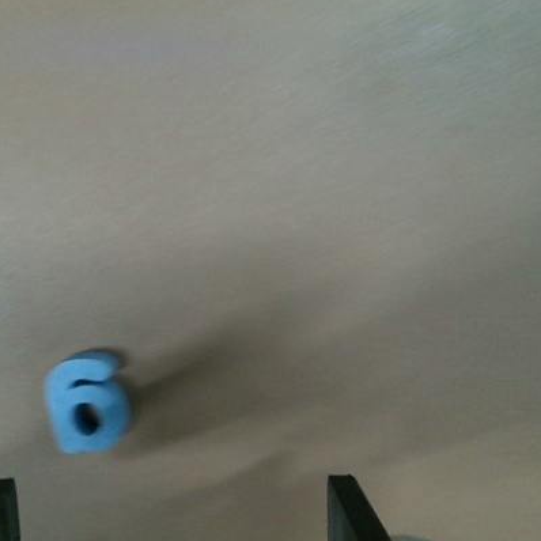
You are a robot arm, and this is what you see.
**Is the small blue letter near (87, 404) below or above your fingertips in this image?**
above

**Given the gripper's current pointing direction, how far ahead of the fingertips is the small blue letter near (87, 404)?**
approx. 18 millimetres

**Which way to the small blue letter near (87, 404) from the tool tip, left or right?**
left

